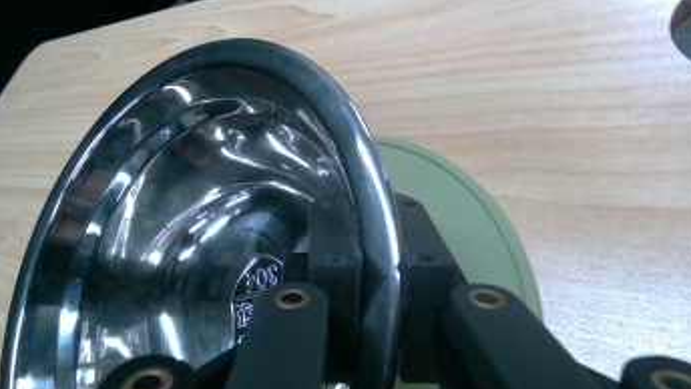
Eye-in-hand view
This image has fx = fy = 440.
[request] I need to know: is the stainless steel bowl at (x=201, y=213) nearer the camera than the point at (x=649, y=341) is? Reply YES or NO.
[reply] NO
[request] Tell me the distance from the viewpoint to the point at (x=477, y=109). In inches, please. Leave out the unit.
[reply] 6.8
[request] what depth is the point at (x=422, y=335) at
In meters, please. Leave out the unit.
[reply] 0.079
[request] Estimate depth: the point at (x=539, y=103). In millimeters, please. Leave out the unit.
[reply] 163
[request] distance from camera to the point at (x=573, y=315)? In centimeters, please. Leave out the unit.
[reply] 12.7
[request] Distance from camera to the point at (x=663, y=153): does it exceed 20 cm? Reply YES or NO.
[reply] NO
